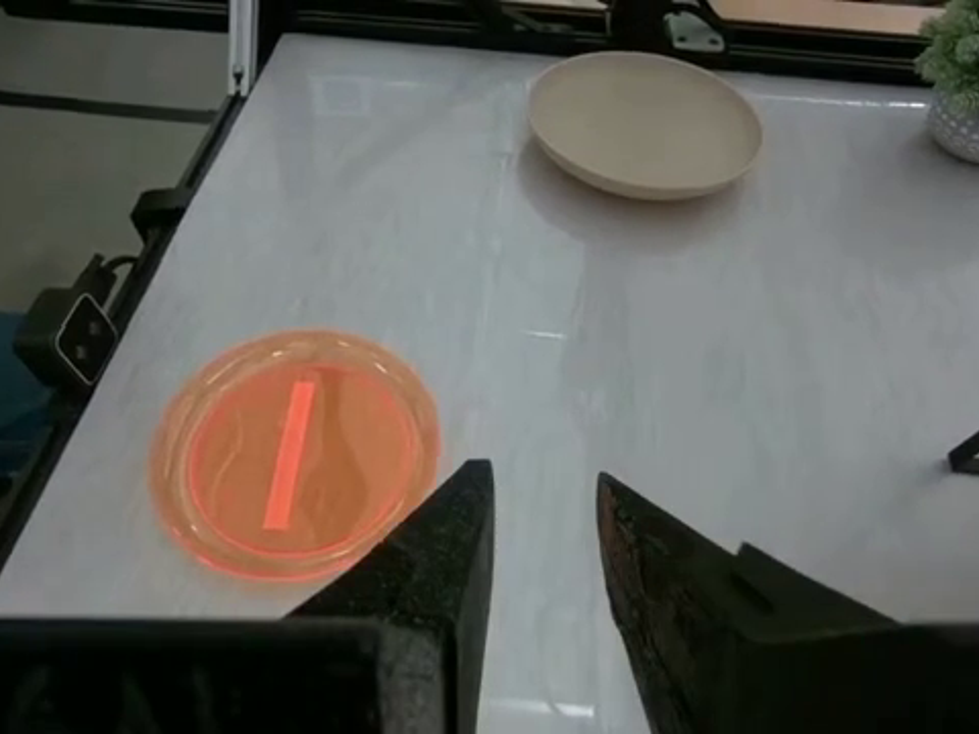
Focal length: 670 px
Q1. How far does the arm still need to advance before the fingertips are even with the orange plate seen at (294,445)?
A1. 0.241 m.

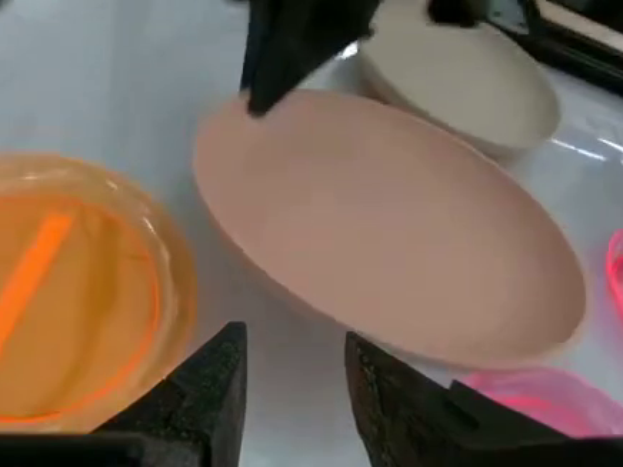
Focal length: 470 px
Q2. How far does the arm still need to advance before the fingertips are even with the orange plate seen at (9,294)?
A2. 0.105 m.

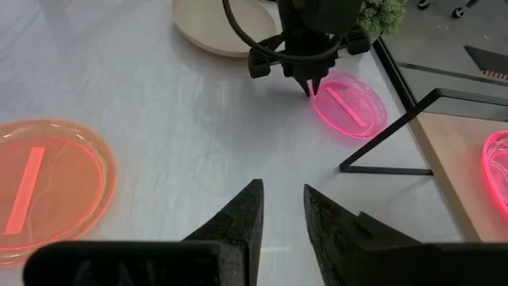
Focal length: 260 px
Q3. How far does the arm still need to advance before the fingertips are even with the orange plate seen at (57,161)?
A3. 0.164 m.

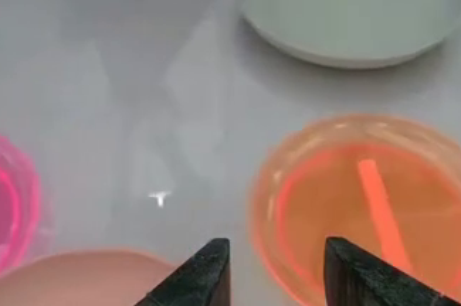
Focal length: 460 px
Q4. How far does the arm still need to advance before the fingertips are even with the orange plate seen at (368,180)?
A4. 0.194 m.

